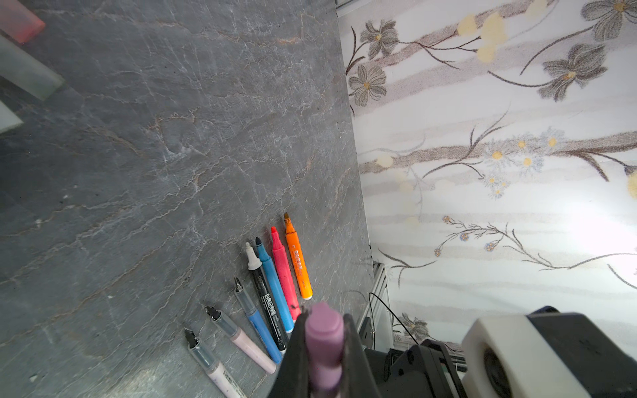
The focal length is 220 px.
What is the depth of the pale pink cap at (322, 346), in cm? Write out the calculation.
Physical size ~ 1.1 cm
Edges: (306, 346), (343, 346)
Apparent size = 343 - 306 = 37 px
Depth = focal length * physical size / apparent size = 220 * 1.1 / 37 = 6.5 cm
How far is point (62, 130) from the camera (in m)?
0.125
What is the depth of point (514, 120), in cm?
50.3
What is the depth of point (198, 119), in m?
0.198
